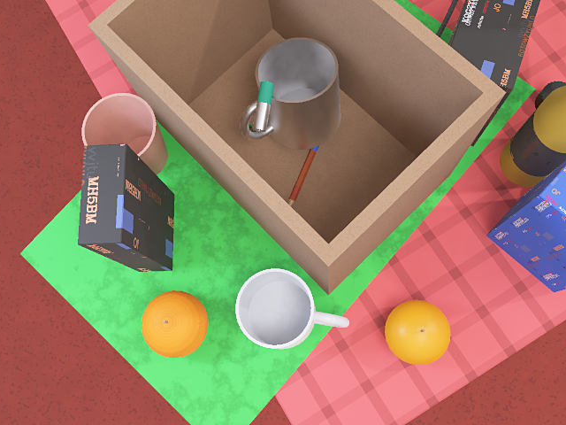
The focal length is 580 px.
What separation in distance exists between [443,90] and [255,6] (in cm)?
26.5

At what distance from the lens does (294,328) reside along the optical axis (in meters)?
0.65

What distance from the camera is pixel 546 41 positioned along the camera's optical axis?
2.337 feet

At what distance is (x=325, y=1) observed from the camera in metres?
0.57

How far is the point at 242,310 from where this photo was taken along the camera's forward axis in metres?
0.61

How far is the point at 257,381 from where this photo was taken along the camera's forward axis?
64.1 cm

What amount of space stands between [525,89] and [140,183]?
464 mm

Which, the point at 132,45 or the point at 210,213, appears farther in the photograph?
the point at 210,213

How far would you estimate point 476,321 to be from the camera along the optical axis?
640 millimetres

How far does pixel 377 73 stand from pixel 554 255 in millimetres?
250

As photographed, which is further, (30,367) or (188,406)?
(30,367)

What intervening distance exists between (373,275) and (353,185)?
10.8 cm

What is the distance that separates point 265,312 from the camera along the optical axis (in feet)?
2.15

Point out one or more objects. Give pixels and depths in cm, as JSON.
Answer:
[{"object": "mug", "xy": [279, 310], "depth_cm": 65.4}, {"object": "pencil", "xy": [302, 175], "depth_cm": 68.2}, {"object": "cup", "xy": [126, 127], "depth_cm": 69.2}]

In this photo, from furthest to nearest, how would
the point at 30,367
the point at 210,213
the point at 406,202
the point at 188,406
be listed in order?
the point at 30,367 > the point at 210,213 > the point at 188,406 > the point at 406,202

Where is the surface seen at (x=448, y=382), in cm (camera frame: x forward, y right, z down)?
(62.8, 17.8, 18.2)

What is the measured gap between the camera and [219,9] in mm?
621

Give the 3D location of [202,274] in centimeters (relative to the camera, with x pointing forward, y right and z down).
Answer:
(67.5, -9.3, 7.1)
